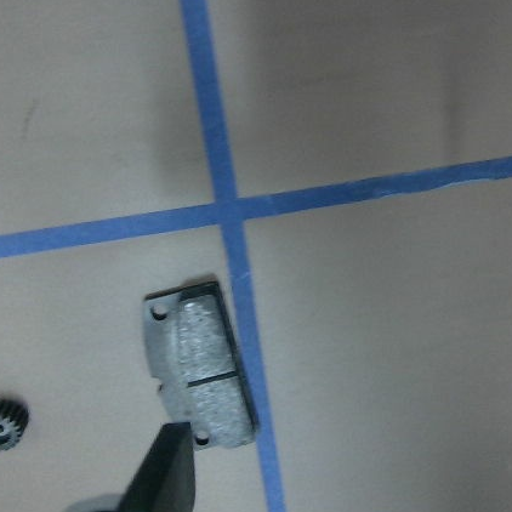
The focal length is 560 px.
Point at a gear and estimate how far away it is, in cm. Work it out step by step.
Position in the image: (0, 425)
Endpoints: (0, 400), (0, 450)
Span in the image = 450 - 400 = 50 px
True span: about 2.3 cm
Distance = focal length * true span / span in the image = 560 * 2.3 / 50 = 25.8 cm
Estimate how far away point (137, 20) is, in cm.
21.2
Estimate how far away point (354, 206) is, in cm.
25.4
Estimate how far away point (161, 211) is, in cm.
24.1
